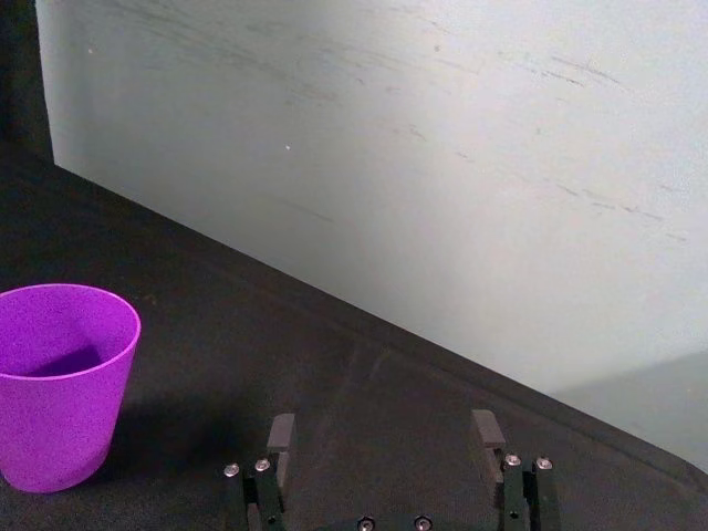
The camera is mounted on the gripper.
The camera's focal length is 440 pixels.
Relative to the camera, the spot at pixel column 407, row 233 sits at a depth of 70.5 cm.
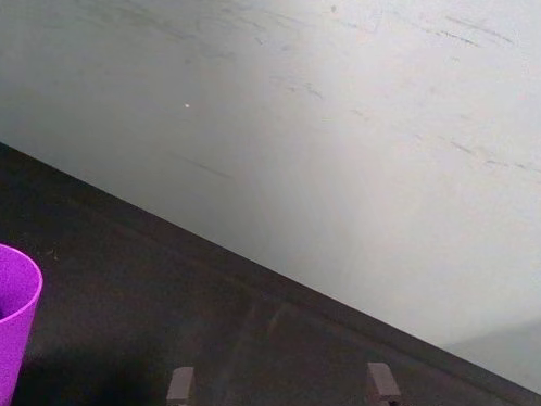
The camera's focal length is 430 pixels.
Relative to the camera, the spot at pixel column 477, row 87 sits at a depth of 59.5 cm.
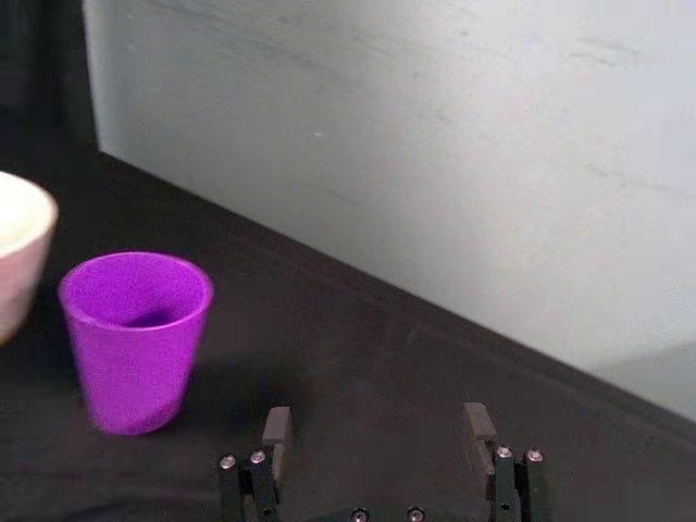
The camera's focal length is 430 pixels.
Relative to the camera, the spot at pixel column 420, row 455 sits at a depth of 28.0 cm.
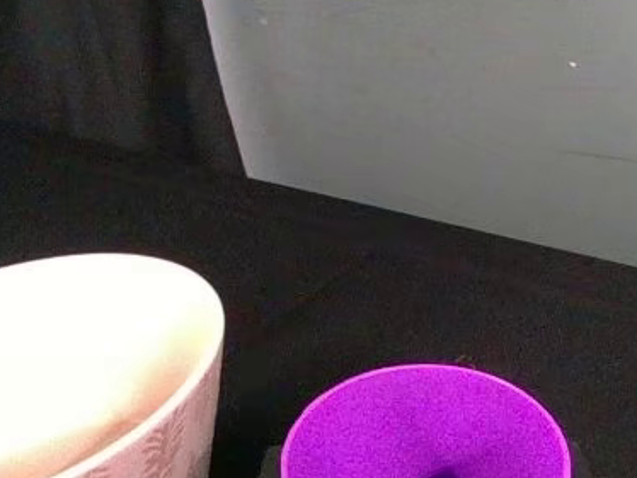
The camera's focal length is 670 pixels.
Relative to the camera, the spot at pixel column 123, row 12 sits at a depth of 84.3 cm.
